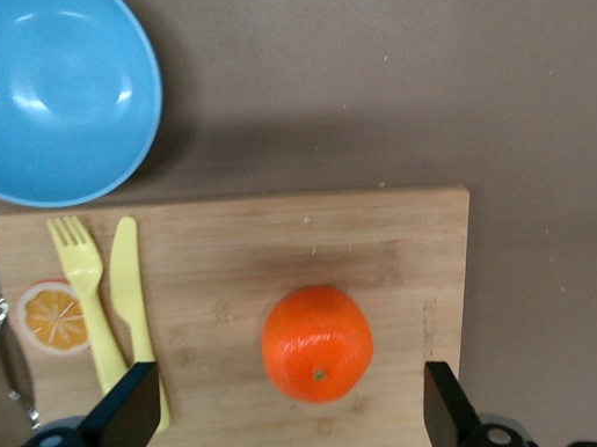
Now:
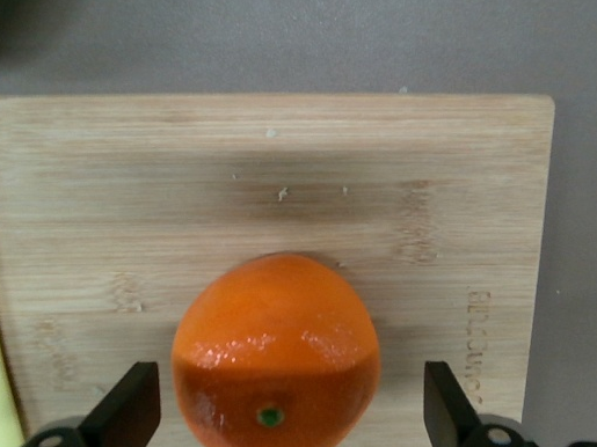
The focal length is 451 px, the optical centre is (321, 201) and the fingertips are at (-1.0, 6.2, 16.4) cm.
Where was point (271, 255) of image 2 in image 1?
[308, 286]
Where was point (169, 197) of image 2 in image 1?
[248, 256]
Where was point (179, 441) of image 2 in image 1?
[254, 394]
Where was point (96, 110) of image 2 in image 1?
[206, 211]
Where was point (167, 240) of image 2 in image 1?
[247, 280]
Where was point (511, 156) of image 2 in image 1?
[445, 224]
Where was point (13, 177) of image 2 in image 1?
[158, 250]
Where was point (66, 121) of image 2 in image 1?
[188, 218]
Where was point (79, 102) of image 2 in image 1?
[196, 207]
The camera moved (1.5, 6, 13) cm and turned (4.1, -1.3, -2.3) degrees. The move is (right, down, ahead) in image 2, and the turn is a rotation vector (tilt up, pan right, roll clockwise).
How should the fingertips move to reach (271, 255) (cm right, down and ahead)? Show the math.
Match in image 1: (308, 286)
Lens distortion: small
With the camera's turn undone = (308, 286) rotated by (-4.1, 1.3, 2.3) degrees = (314, 319)
Shift in y = 319 − 255 = 64 px
Pixels from centre = 319 − 201 = 118 px
Depth = (focal length × move down − pixels from centre × move ahead) ÷ shift = (451 × 6 − 118 × 13) ÷ 64 = (2706 − 1534) ÷ 64 = 1172 ÷ 64 = 18.3 cm
Right of the camera = (x − centre x) × depth ÷ focal length = (271 − 321) × 18.3 ÷ 451 = -2.0 cm
Down from the camera = (y − centre y) × depth ÷ focal length = (255 − 201) × 18.3 ÷ 451 = 2.2 cm
Offset = (right, down, depth) − fingertips = (-2.0, 2.2, 18.3) − (-1.0, 6.2, 16.4) = (-1.0, -4.0, 1.9) cm
Is that point where the fingertips would close? no
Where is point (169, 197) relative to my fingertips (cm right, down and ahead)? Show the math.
Match in image 1: (248, 256)
Lens distortion: small
With the camera's turn undone = (248, 256) rotated by (-4.1, 1.3, 2.3) degrees = (255, 286)
Shift in y = 286 − 197 = 89 px
Pixels from centre = 286 − 201 = 85 px
Depth = (focal length × move down − pixels from centre × move ahead) ÷ shift = (451 × 6 − 85 × 13) ÷ 89 = (2706 − 1105) ÷ 89 = 1601 ÷ 89 = 18.0 cm
Right of the camera = (x − centre x) × depth ÷ focal length = (169 − 321) × 18.0 ÷ 451 = -6.1 cm
Down from the camera = (y − centre y) × depth ÷ focal length = (197 − 201) × 18.0 ÷ 451 = -0.2 cm
Offset = (right, down, depth) − fingertips = (-6.1, -0.2, 18.0) − (-1.0, 6.2, 16.4) = (-5.1, -6.4, 1.6) cm
Is that point where the fingertips would close? no
